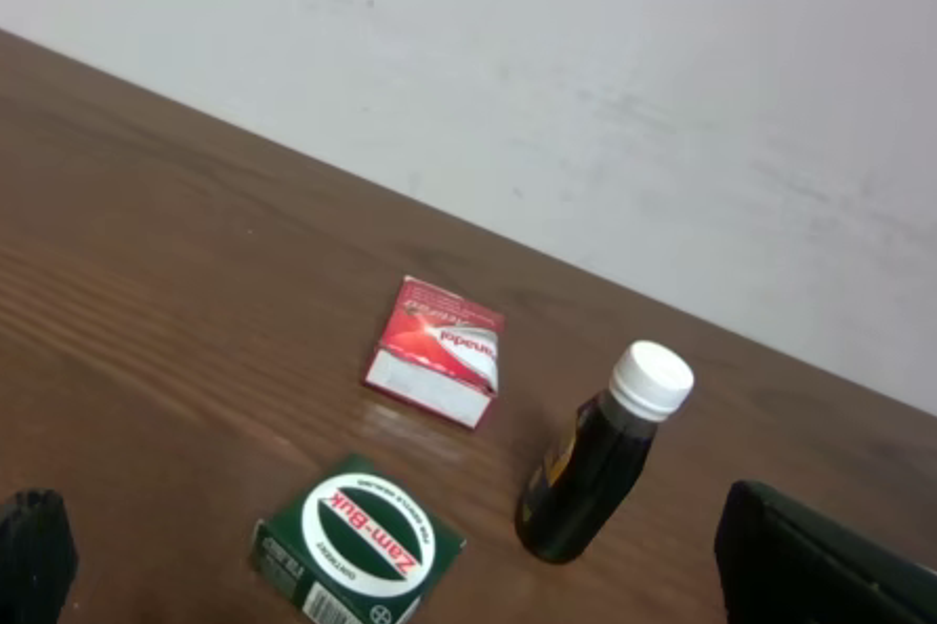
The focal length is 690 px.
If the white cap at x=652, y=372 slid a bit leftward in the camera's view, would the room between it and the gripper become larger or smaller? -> smaller
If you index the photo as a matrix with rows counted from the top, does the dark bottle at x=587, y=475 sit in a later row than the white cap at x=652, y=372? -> yes
